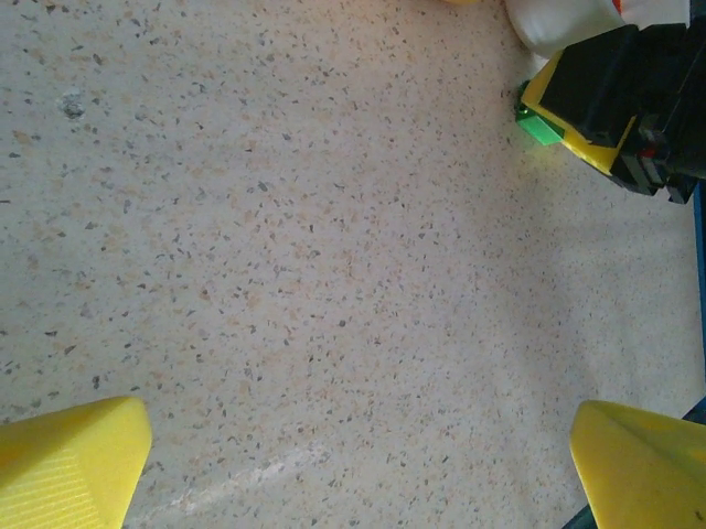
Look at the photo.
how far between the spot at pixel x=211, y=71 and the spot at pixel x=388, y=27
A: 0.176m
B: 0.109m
B
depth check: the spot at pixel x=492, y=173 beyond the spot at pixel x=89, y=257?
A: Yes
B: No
A
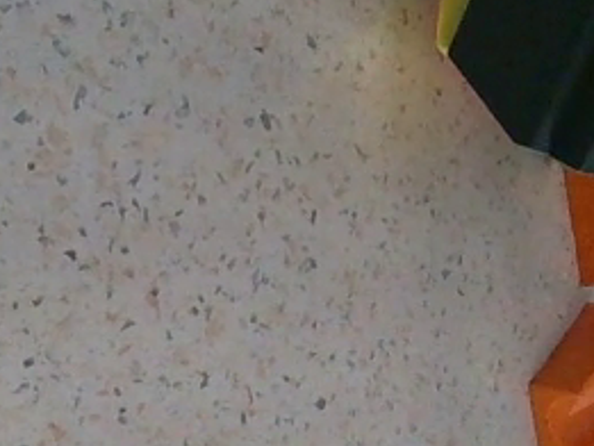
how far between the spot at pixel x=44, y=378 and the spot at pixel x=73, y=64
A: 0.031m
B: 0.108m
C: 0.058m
C
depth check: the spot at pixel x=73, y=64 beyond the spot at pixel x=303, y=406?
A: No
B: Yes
A
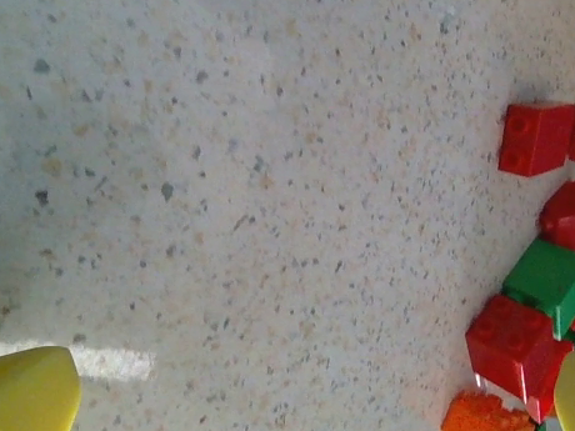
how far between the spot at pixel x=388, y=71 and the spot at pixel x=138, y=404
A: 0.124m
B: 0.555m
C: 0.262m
A
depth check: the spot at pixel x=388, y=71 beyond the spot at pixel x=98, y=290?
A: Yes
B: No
A
